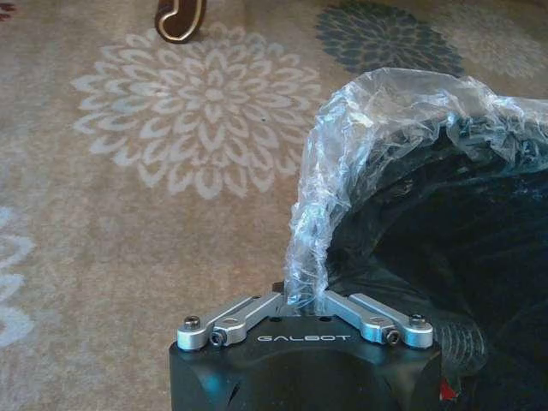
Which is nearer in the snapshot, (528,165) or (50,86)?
(528,165)

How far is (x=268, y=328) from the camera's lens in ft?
0.481

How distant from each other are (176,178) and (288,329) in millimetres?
403

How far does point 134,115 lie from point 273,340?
0.519 metres

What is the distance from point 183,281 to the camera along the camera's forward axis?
1.396 feet

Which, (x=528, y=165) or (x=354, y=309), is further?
(x=528, y=165)

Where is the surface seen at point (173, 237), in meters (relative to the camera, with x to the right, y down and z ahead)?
(-0.137, 0.037, 0.453)

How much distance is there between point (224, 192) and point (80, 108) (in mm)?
273

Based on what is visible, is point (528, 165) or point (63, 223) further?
point (63, 223)

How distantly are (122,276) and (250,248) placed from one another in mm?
165

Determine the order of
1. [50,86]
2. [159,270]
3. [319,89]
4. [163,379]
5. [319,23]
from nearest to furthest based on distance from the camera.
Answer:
[163,379] < [159,270] < [50,86] < [319,89] < [319,23]

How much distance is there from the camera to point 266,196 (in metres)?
0.516

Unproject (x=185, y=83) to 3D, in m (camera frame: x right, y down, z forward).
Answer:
(-0.164, -0.230, 0.609)

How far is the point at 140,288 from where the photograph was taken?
1.346ft

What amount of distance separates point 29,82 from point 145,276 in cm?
39.5

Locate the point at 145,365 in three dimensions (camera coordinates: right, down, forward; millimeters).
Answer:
(-144, 171, 369)

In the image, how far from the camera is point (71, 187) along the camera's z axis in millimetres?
462

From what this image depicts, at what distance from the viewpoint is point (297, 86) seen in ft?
2.173

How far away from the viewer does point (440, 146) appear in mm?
183

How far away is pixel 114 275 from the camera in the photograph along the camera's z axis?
412mm

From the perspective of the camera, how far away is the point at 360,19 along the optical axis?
0.845 m

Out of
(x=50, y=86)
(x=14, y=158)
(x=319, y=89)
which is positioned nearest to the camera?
(x=14, y=158)

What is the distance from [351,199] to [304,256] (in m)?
0.040
